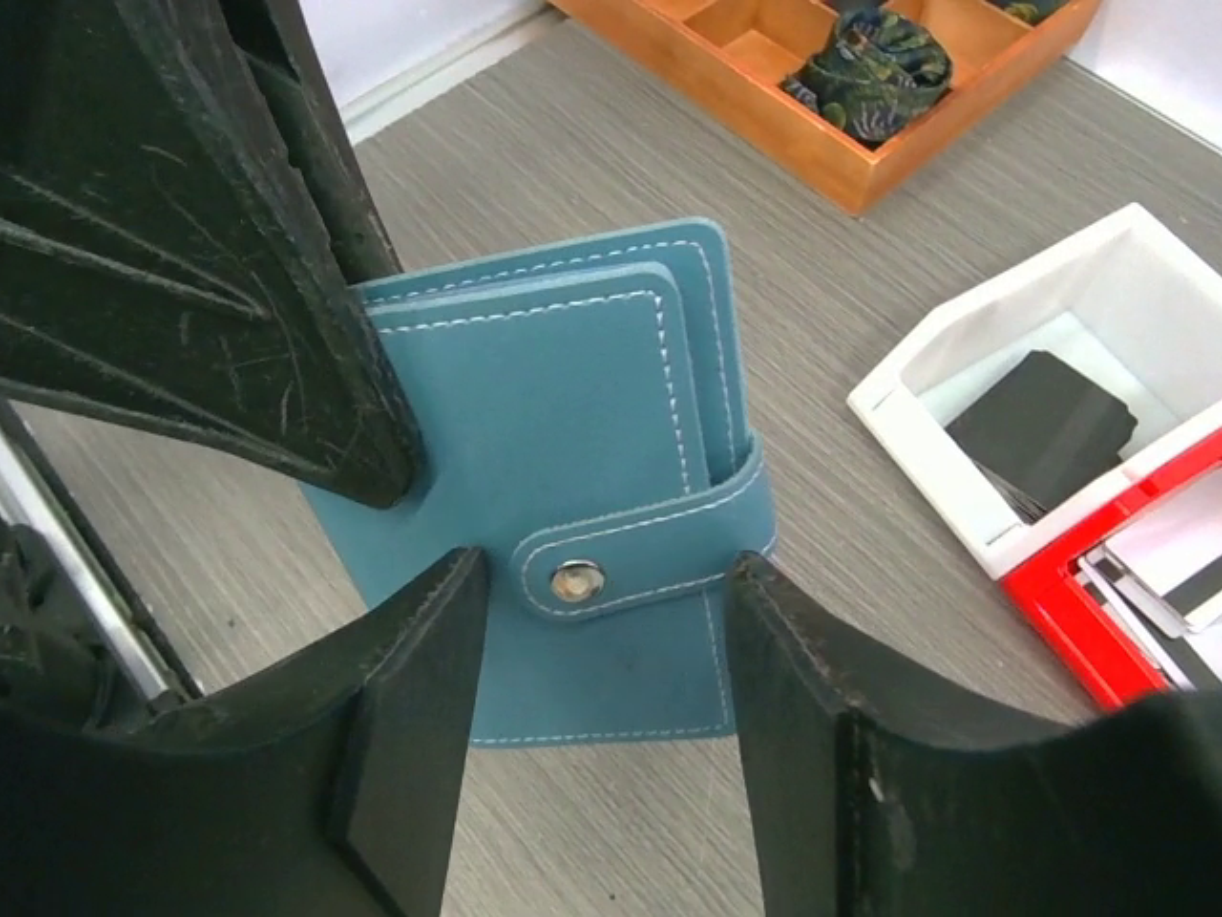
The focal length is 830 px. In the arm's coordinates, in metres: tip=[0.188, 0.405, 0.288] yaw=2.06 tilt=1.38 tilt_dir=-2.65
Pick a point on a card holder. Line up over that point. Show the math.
Card holder: at (562, 344)
Where the gripper would land: (599, 568)
Gap right in the picture ≈ -0.005 m
Gap up in the picture ≈ 0.021 m
Picture right, in the arm's axes = (cos(yaw), sin(yaw)) = (cos(2.06), sin(2.06)) = (-0.470, 0.883)
Picture up, in the arm's axes = (-sin(yaw), cos(yaw)) = (-0.883, -0.470)
Move = gap right × picture right + gap up × picture up = -0.005 × (-0.470, 0.883) + 0.021 × (-0.883, -0.470) = (-0.016, -0.014) m
New position = tip + move = (0.188, 0.405) + (-0.016, -0.014) = (0.172, 0.391) m
Length of the move = √((-0.016)² + (-0.014)²) = 0.021 m
Lined up already (within 0.02 m)? 0.021 ≥ 0.02, so no
